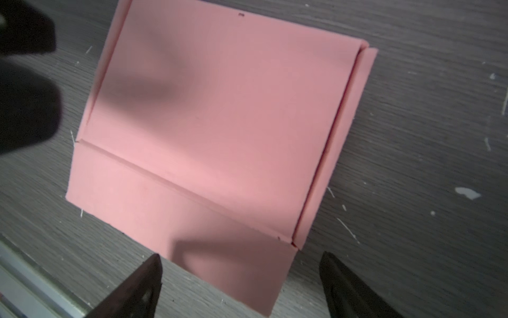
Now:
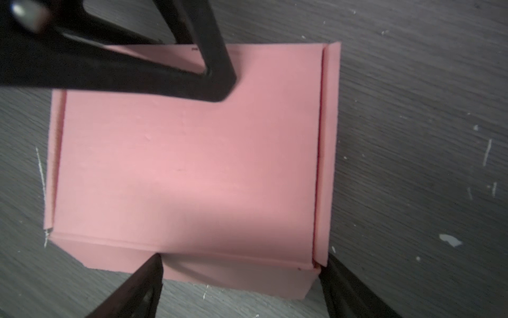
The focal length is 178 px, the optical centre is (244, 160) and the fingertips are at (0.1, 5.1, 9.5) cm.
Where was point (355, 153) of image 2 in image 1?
[362, 112]
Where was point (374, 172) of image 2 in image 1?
[383, 129]
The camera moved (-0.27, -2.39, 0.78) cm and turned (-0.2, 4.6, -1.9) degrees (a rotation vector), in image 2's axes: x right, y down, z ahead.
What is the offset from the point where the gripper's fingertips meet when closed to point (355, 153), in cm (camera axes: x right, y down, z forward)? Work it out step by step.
In image 1: (362, 112)
Lens distortion: small, but non-square pixels can throw off triangulation
Depth ≈ 12.0 cm
Right of the camera = (x − centre x) × depth / focal length = (355 − 244) × 12.0 / 178 = 7.5 cm
Down from the camera = (y − centre y) × depth / focal length = (153 − 160) × 12.0 / 178 = -0.5 cm
Offset = (right, down, depth) − fingertips = (7.5, -0.5, 12.0) − (0.1, 5.1, 9.5) = (7.4, -5.6, 2.5) cm
If I closed now, would that point be between the fingertips? no
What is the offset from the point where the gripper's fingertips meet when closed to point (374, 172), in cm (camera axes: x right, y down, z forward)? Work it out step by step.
In image 1: (383, 129)
Lens distortion: small, but non-square pixels can throw off triangulation
Depth ≈ 11.8 cm
Right of the camera = (x − centre x) × depth / focal length = (374 − 244) × 11.8 / 178 = 8.6 cm
Down from the camera = (y − centre y) × depth / focal length = (172 − 160) × 11.8 / 178 = 0.8 cm
Offset = (right, down, depth) − fingertips = (8.6, 0.8, 11.8) − (0.1, 5.1, 9.5) = (8.5, -4.3, 2.3) cm
If I closed now, would that point be between the fingertips? no
